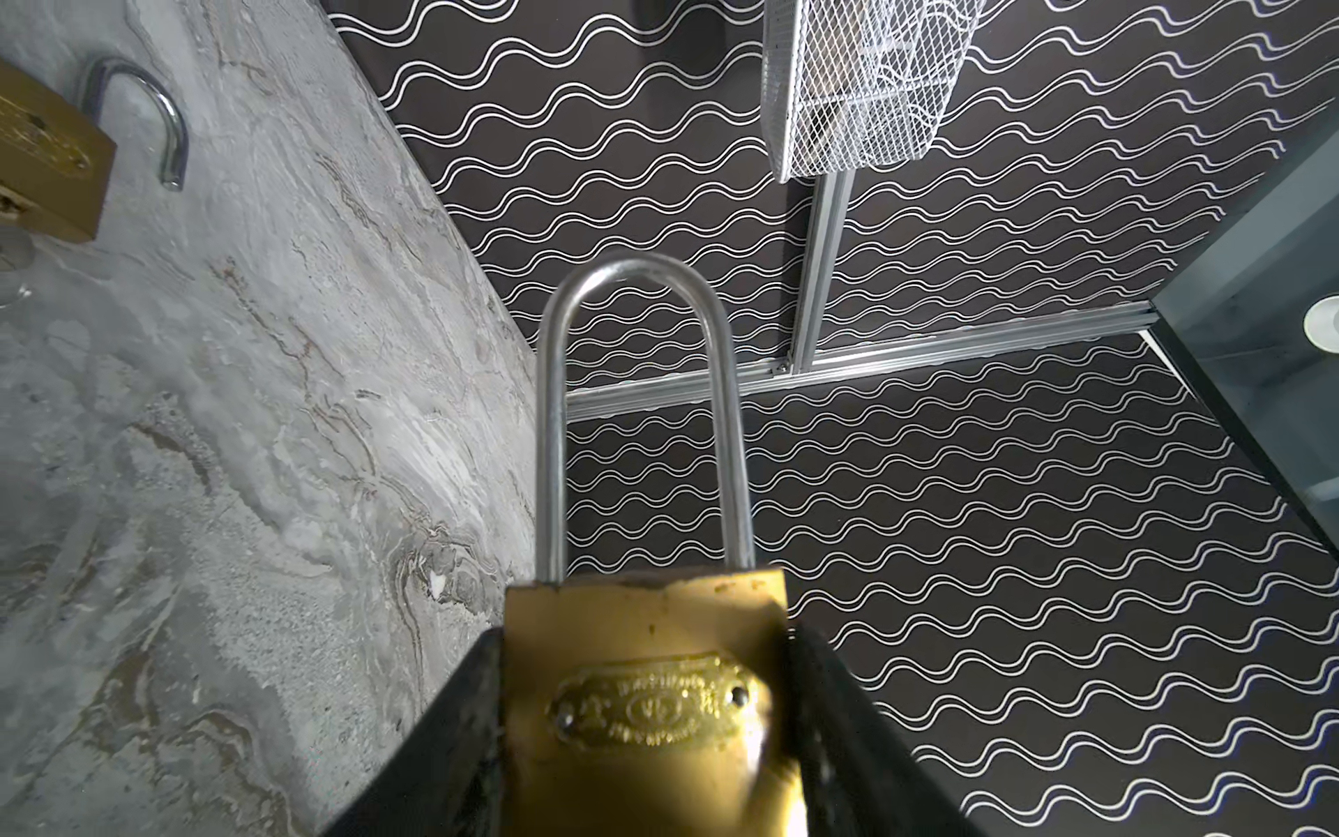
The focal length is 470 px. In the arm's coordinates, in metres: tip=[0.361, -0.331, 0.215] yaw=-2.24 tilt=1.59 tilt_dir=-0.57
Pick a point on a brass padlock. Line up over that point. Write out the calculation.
Brass padlock: at (646, 695)
Spot straight below the gripper: (654, 662)
Gap right in the image: about -0.003 m
Gap up in the image: about -0.009 m
Image right, in the arm's axes = (cos(yaw), sin(yaw)) = (cos(-2.24), sin(-2.24)) = (-0.620, -0.784)
Image up, in the arm's axes = (-sin(yaw), cos(yaw)) = (0.784, -0.620)
Move = gap right * image right + gap up * image up = -0.003 * (-0.620, -0.784) + (-0.009) * (0.784, -0.620) = (-0.005, 0.008) m
Target = tip + move = (0.361, -0.331) + (-0.005, 0.008) = (0.356, -0.323) m
Length of the move = sqrt((-0.005)^2 + 0.008^2) = 0.009 m
Lined up before moving (within 0.02 m)? 0.009 < 0.02, so yes
